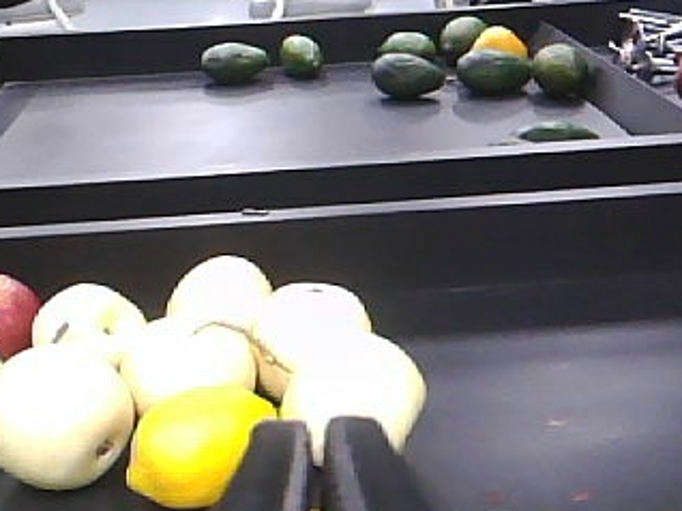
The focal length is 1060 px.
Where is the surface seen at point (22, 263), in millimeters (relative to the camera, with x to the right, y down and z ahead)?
(-248, 6, 821)

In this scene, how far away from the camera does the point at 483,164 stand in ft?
3.049

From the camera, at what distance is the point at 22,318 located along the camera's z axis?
73.0cm

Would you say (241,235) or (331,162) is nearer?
(241,235)

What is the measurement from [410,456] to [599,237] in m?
0.296

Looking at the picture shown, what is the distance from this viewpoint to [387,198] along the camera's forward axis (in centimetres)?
93.4

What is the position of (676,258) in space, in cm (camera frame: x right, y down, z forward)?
(26.7, 0.3, 85.9)

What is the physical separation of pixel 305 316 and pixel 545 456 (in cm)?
16.8

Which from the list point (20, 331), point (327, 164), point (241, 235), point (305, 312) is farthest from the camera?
point (327, 164)

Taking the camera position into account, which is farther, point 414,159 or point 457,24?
point 457,24

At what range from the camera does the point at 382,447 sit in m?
0.108

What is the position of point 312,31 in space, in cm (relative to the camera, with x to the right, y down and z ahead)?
(-4.4, -33.5, 157.8)

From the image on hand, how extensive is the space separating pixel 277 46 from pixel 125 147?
41.1cm

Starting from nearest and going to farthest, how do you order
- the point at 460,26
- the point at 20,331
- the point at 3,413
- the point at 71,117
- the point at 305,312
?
1. the point at 3,413
2. the point at 305,312
3. the point at 20,331
4. the point at 71,117
5. the point at 460,26

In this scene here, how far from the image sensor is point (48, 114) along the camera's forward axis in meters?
1.393

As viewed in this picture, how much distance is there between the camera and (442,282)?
0.854 m

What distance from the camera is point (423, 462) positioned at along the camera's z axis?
632mm

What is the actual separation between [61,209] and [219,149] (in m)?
0.332

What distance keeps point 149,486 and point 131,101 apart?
947mm

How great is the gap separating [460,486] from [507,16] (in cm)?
109.8

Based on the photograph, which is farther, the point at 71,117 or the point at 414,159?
the point at 71,117

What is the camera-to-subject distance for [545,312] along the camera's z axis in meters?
0.809

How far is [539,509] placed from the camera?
0.587 m
